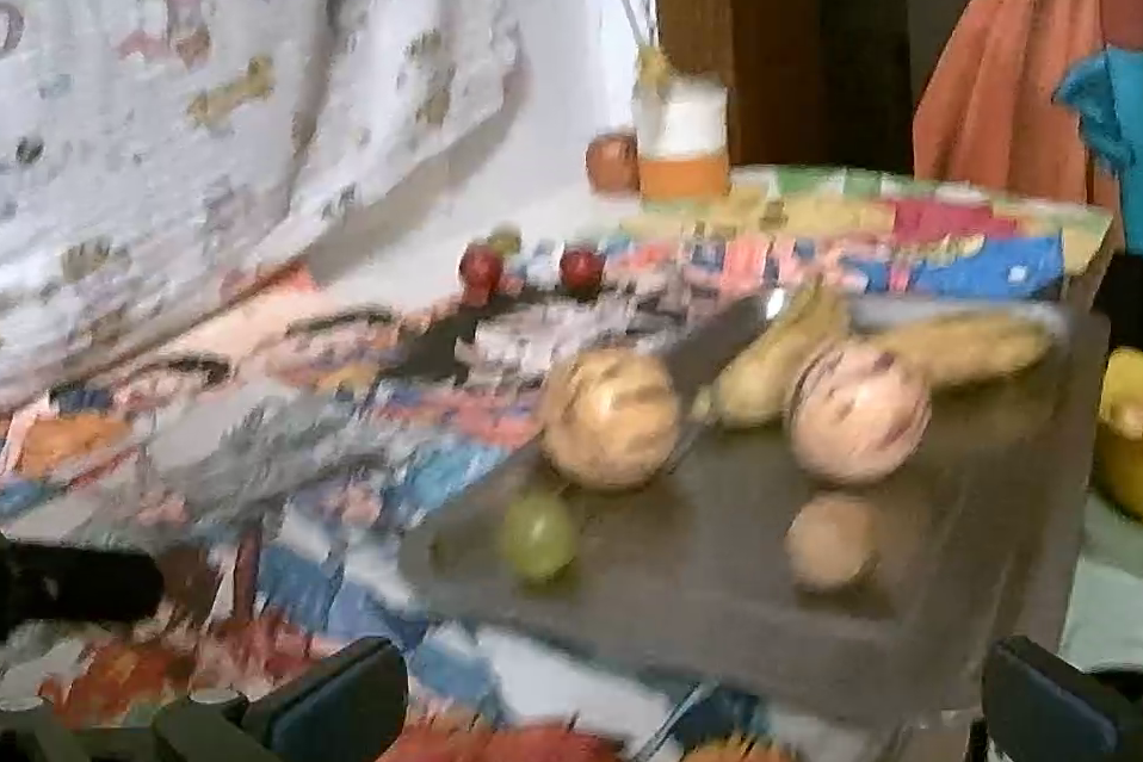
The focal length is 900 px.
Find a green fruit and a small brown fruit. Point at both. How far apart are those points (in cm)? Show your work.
Green fruit: pixel (538, 534), depth ≈ 27.2 cm
Small brown fruit: pixel (832, 541), depth ≈ 24.8 cm
Offset in the image plane ≈ 8.6 cm
Depth offset = 27.2 − 24.8 = 2.4 cm
Straight-line distance = √(offset in the image plane² + depth offset²) = √(8.6² + 2.4²) = 8.9 cm
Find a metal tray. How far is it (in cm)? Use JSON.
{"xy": [684, 623], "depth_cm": 25.2}
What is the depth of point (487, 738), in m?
0.219
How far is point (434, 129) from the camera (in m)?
0.641
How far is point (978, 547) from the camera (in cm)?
26.9
